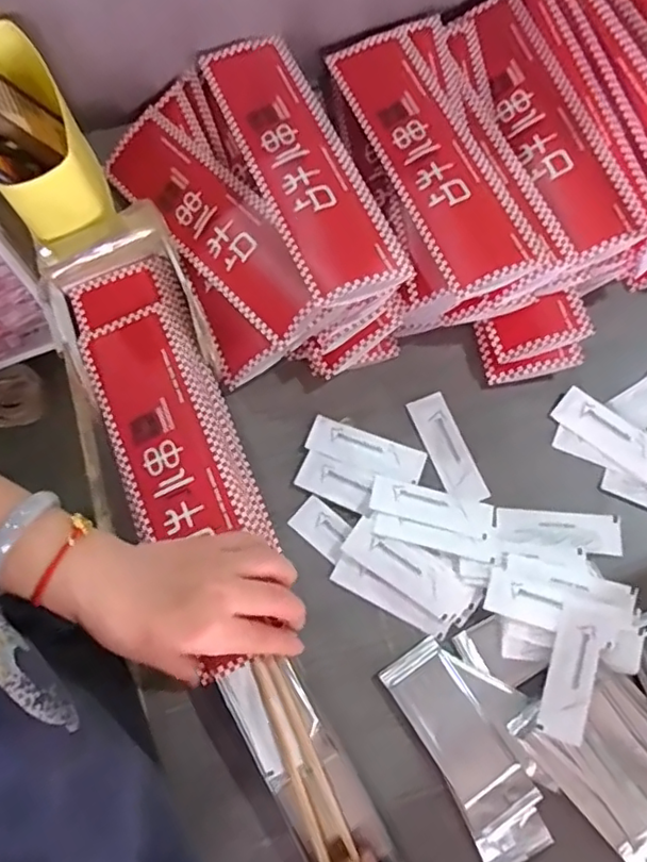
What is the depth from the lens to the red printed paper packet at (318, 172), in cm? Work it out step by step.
Edges: (234, 42), (371, 296)
True size across the line of sight ≈ 22.6 cm
Size in the image = √((371 - 234)² + (296 - 42)²) = 289 px
Focal length ≈ 610 px
Depth = focal length × true size / size in the image = 610 × 22.6 / 289 = 47.7 cm
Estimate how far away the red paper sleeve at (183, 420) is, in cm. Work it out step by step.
Edges: (106, 271), (206, 533)
True size across the line of sight ≈ 21.4 cm
Size in the image = √((206 - 106)² + (533 - 271)²) = 280 px
Depth = focal length × true size / size in the image = 610 × 21.4 / 280 = 46.6 cm
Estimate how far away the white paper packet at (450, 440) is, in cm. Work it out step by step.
Edges: (424, 396), (475, 501)
True size across the line of sight ≈ 9.2 cm
Size in the image = √((475 - 424)² + (501 - 396)²) = 117 px
Depth = focal length × true size / size in the image = 610 × 9.2 / 117 = 48.0 cm
